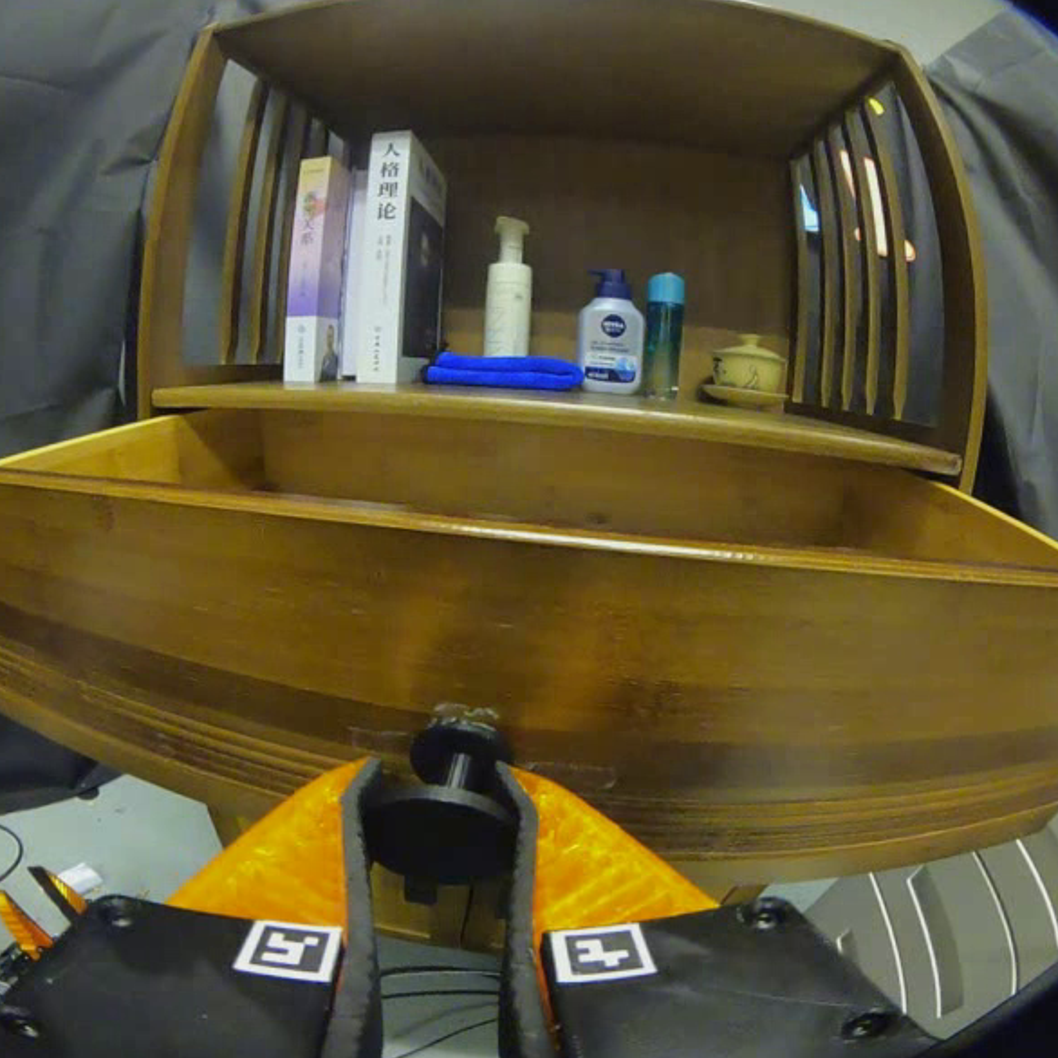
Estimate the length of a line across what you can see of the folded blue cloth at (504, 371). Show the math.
Real size ≈ 13.3 cm
Opposite edges: (427, 368), (584, 376)
Size in pixels = sqrt((584 - 427)^2 + (376 - 368)^2) = 157 px
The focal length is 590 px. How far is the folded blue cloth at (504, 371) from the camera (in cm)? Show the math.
Distance from the camera = focal length * real size / size in pixels = 590 * 13.3 / 157 = 50.0 cm
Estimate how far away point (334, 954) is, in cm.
6.1
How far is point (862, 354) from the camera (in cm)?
38.9
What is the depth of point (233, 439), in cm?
42.9
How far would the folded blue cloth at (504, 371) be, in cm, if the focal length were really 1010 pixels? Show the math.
Distance from the camera = focal length * real size / size in pixels = 1010 * 13.3 / 157 = 85.6 cm
